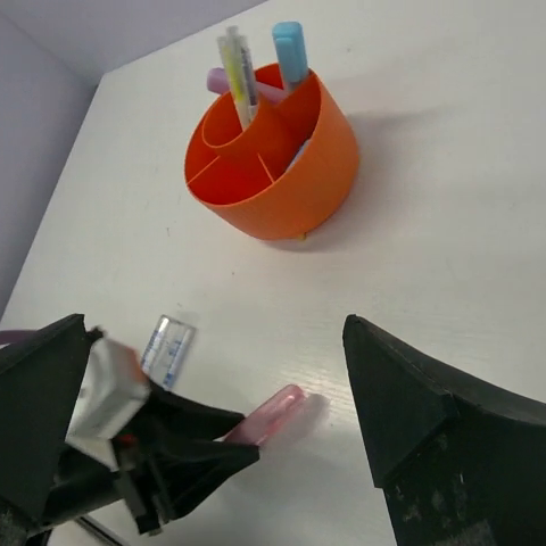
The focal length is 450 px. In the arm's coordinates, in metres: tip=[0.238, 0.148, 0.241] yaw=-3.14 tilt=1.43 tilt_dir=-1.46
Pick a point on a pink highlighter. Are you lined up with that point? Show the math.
Pink highlighter: pixel (217, 84)
Spot straight below the gripper: (433, 427)
Error right in the picture ≈ -0.092 m
Error up in the picture ≈ 0.299 m
Picture right, in the arm's axes = (cos(yaw), sin(yaw)) = (cos(-3.14), sin(-3.14)) = (-1.000, -0.002)
Picture up, in the arm's axes = (-sin(yaw), cos(yaw)) = (0.002, -1.000)
Move = error right × picture right + error up × picture up = -0.092 × (-1.000, -0.002) + 0.299 × (0.002, -1.000) = (0.093, -0.299) m
New position = tip + move = (0.238, 0.148) + (0.093, -0.299) = (0.331, -0.151) m
Length of the move = √(0.093² + (-0.299)²) = 0.313 m
Lined up (within 0.02 m)? 0.313 ≥ 0.02, so no
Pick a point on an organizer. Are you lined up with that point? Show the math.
Organizer: pixel (240, 175)
Spot straight below the gripper: (433, 427)
Error right in the picture ≈ -0.100 m
Error up in the picture ≈ 0.222 m
Picture right, in the arm's axes = (cos(yaw), sin(yaw)) = (cos(-3.14), sin(-3.14)) = (-1.000, -0.002)
Picture up, in the arm's axes = (-sin(yaw), cos(yaw)) = (0.002, -1.000)
Move = error right × picture right + error up × picture up = -0.100 × (-1.000, -0.002) + 0.222 × (0.002, -1.000) = (0.100, -0.222) m
New position = tip + move = (0.238, 0.148) + (0.100, -0.222) = (0.338, -0.074) m
Length of the move = √(0.100² + (-0.222)²) = 0.243 m
Lined up (within 0.02 m)? 0.243 ≥ 0.02, so no
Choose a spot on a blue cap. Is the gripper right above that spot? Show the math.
Blue cap: pixel (286, 33)
Spot straight below the gripper: (433, 427)
Error right in the picture ≈ -0.004 m
Error up in the picture ≈ 0.265 m
Picture right, in the arm's axes = (cos(yaw), sin(yaw)) = (cos(-3.14), sin(-3.14)) = (-1.000, -0.002)
Picture up, in the arm's axes = (-sin(yaw), cos(yaw)) = (0.002, -1.000)
Move = error right × picture right + error up × picture up = -0.004 × (-1.000, -0.002) + 0.265 × (0.002, -1.000) = (0.005, -0.265) m
New position = tip + move = (0.238, 0.148) + (0.005, -0.265) = (0.243, -0.117) m
Length of the move = √(0.005² + (-0.265)²) = 0.265 m
Lined up (within 0.02 m)? 0.265 ≥ 0.02, so no
